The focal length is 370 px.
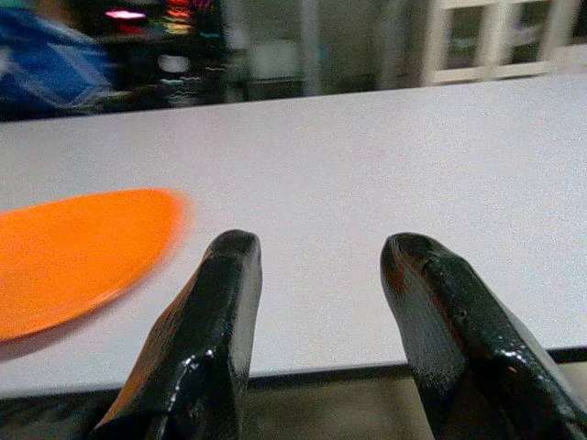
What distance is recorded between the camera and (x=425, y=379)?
0.246ft

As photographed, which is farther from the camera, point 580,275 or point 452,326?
point 580,275

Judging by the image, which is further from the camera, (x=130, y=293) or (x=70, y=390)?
(x=130, y=293)

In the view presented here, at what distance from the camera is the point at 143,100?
1037 millimetres

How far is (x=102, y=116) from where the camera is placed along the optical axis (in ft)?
2.621

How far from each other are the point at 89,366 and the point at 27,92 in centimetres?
90.2

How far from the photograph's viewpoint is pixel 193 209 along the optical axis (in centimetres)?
36.6

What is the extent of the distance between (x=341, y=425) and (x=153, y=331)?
0.655 metres

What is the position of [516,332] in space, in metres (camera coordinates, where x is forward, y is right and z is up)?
(0.060, 0.037, -0.019)

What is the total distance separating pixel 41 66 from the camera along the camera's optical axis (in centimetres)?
85.8

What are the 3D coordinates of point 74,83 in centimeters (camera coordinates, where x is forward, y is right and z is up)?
(87.5, -51.7, 31.4)

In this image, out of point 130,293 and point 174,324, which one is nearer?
point 174,324

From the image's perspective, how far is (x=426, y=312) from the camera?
7.2 centimetres

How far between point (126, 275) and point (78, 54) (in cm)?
86.1

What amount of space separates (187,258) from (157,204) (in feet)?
0.324

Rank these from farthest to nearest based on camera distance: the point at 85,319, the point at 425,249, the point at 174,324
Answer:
the point at 85,319 → the point at 425,249 → the point at 174,324

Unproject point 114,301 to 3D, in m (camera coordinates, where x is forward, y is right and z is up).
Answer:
(0.255, -0.123, -0.059)

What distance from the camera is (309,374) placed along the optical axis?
19.5cm

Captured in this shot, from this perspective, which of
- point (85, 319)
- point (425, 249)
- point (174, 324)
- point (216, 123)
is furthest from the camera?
point (216, 123)

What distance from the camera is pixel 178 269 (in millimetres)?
279

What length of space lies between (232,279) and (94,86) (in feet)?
3.278

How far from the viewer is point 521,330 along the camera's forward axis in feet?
0.201

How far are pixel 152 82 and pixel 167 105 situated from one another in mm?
78
